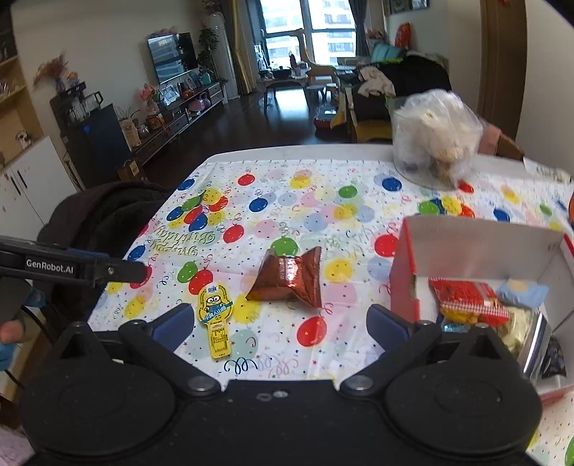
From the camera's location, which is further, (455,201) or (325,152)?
(325,152)

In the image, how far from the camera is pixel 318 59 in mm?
3939

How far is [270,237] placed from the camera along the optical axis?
1.501ft

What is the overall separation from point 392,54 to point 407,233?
3340 mm

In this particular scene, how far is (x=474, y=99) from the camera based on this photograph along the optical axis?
152.6 cm

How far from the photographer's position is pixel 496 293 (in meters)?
0.28

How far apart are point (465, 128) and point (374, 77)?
1.62 metres

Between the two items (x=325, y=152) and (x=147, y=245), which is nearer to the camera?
(x=147, y=245)

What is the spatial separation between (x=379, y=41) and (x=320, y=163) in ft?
14.39

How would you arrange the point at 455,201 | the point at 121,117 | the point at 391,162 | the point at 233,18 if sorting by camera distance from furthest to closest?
the point at 233,18 → the point at 121,117 → the point at 391,162 → the point at 455,201

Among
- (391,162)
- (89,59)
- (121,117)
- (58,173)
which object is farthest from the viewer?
(121,117)

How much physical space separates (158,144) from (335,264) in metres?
2.82

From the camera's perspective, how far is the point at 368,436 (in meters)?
0.04

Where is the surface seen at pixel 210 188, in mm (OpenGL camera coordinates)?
(-165, 129, -593)

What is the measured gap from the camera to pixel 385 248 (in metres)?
0.40

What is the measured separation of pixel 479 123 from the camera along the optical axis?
1.314ft

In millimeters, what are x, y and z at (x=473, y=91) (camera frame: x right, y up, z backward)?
(1553, 1242, -1484)

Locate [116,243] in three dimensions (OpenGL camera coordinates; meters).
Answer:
(-0.395, 0.002, -0.549)

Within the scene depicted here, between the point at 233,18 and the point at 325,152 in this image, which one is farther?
the point at 233,18

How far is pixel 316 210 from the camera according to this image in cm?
49.0

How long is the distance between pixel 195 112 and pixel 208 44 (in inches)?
57.56

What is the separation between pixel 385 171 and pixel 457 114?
0.714 feet

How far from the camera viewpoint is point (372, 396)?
5.2cm
